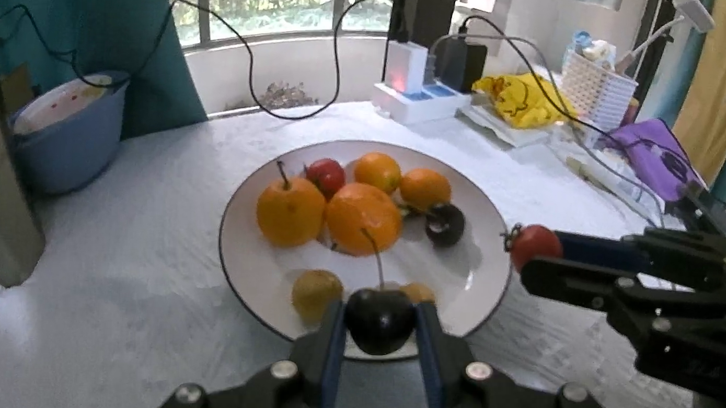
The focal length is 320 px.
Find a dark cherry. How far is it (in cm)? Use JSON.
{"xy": [381, 321], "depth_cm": 10.6}
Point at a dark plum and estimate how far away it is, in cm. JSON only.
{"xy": [445, 224], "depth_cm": 19.6}
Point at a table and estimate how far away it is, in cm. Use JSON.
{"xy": [119, 338], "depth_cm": 13.2}
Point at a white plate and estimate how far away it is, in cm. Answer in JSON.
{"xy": [464, 254], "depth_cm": 20.7}
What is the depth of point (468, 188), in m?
0.227
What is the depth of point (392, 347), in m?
0.108
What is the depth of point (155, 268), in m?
0.170
